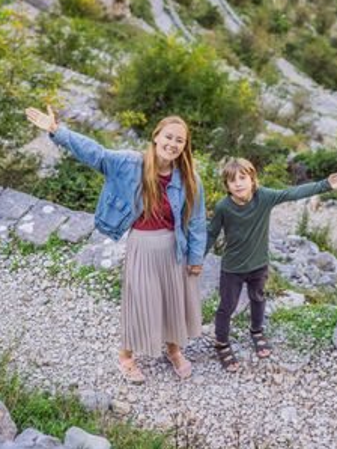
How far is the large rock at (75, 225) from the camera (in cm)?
607.8
